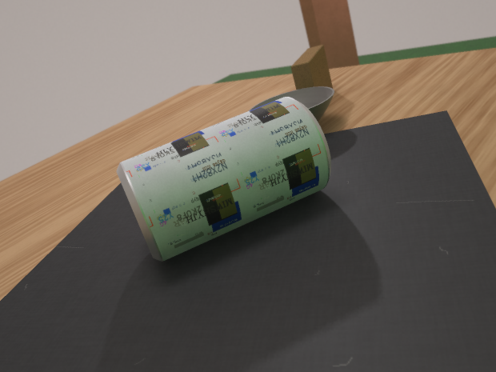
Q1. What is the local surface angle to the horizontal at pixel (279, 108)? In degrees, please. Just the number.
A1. 17

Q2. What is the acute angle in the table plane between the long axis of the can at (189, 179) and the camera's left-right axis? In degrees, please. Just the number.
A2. 23

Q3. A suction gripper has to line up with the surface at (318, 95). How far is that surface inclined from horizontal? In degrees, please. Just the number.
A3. 53

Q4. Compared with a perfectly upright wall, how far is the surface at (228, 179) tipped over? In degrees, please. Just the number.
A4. 17

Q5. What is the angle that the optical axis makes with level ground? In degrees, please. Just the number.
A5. 23

